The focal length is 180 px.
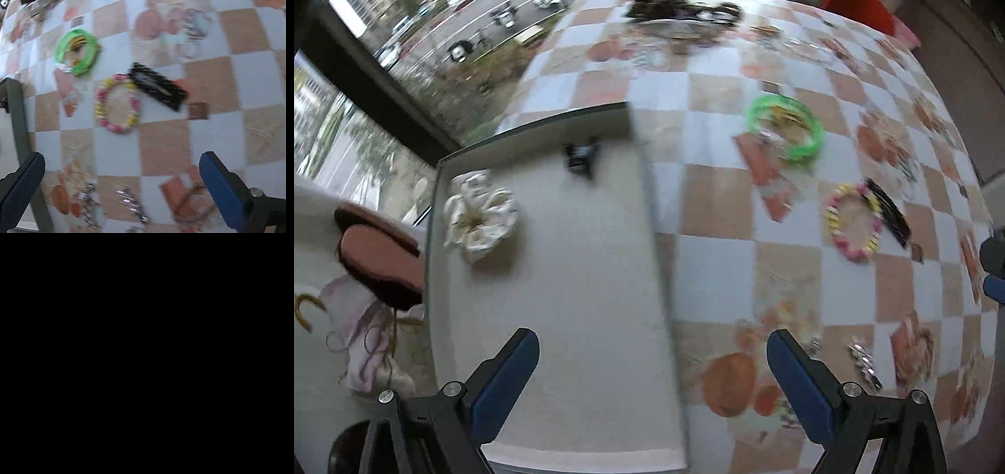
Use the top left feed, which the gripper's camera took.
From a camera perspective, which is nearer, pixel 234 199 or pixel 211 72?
pixel 234 199

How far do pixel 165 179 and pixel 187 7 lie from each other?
0.758 feet

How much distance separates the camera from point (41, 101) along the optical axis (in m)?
0.29

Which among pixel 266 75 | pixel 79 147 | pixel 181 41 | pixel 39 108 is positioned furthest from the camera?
pixel 39 108

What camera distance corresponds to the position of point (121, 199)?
0.23 meters

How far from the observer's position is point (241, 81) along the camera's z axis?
19.5 cm

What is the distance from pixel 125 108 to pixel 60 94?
0.12 m

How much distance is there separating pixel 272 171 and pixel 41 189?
35.4cm

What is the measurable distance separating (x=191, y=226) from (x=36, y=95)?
1.078 ft

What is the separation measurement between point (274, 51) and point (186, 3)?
139 mm

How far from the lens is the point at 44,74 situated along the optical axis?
29.3 centimetres

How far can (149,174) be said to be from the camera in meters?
0.22

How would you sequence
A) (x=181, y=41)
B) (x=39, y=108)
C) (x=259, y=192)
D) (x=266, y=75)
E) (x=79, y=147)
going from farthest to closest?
(x=39, y=108)
(x=79, y=147)
(x=181, y=41)
(x=266, y=75)
(x=259, y=192)

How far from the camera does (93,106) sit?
25.4cm

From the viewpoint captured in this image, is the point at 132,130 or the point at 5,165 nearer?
the point at 132,130

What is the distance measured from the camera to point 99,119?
0.24 meters

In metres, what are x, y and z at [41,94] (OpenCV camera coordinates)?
(-0.182, -0.037, 0.290)

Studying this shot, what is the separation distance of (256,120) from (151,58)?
0.506 ft

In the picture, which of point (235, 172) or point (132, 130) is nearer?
point (235, 172)

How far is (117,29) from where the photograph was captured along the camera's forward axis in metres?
0.25

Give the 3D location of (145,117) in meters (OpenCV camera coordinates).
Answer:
(0.003, 0.002, 0.229)

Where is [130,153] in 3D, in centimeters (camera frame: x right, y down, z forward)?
(-1.6, 4.8, 23.1)

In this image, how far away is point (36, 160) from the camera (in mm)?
87
